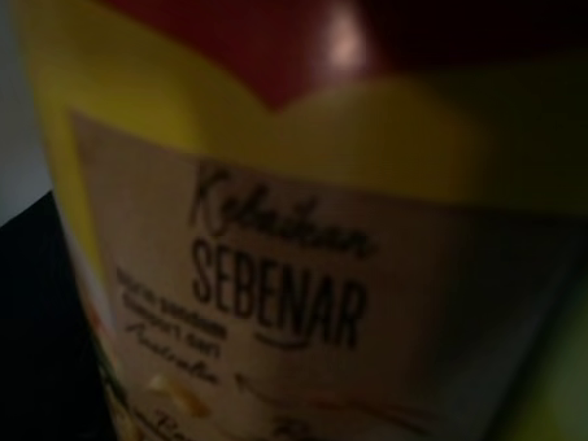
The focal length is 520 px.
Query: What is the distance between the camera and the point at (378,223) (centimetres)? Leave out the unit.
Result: 5.1
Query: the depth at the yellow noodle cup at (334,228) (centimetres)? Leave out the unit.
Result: 5.2
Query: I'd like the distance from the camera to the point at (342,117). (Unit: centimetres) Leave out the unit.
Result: 4.9
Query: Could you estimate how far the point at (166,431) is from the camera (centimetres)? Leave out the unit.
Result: 6.6
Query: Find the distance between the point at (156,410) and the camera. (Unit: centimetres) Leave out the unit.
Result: 6.6
